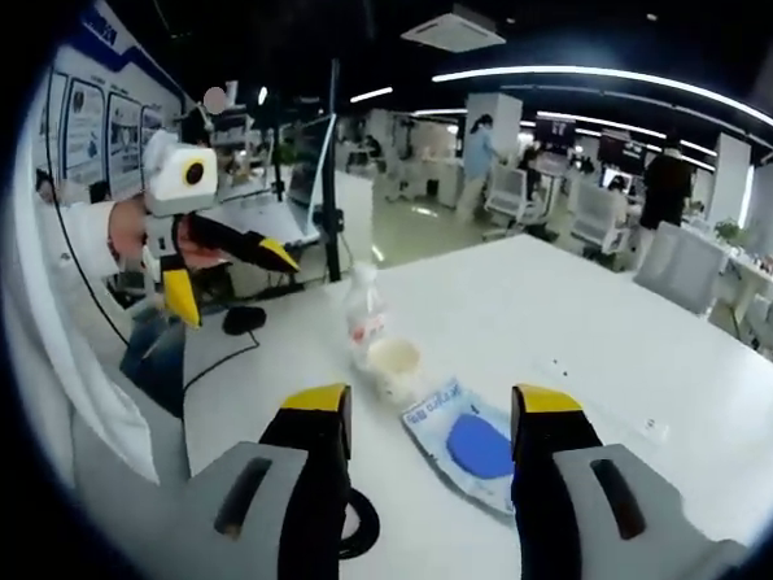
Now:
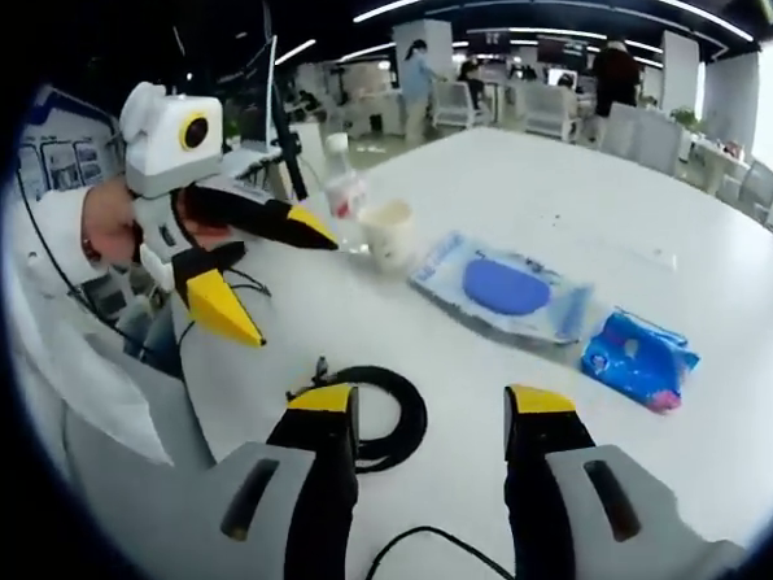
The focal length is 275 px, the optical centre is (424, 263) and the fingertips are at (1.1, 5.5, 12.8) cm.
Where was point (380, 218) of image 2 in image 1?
[387, 363]
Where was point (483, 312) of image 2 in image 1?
[454, 469]
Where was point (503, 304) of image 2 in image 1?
[474, 465]
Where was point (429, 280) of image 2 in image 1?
[419, 425]
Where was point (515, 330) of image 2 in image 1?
[473, 493]
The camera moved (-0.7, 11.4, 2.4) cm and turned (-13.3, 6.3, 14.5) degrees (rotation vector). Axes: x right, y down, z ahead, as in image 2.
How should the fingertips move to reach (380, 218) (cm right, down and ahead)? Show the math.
Match in image 1: (387, 363)
Lens distortion: too large to triangulate
Depth ≈ 34.8 cm
Right of the camera ≈ -5.7 cm
Down from the camera ≈ -5.8 cm
From the fingertips = (right, down, depth) − fingertips = (-5.7, -5.8, 34.8) − (1.1, 5.5, 12.8) = (-6.8, -11.3, 22.0) cm
If I closed now, would that point be between the fingertips? no
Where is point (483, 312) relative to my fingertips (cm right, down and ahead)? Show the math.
Match in image 1: (454, 469)
Lens distortion: too large to triangulate
Depth ≈ 28.6 cm
Right of the camera = (x − centre x) × depth / focal length = (483 − 424) × 28.6 / 275 = 6.1 cm
Down from the camera = (y − centre y) × depth / focal length = (312 − 263) × 28.6 / 275 = 5.1 cm
From the fingertips = (right, down, depth) − fingertips = (6.1, 5.1, 28.6) − (1.1, 5.5, 12.8) = (5.0, -0.4, 15.8) cm
If I closed now, would that point be between the fingertips? no
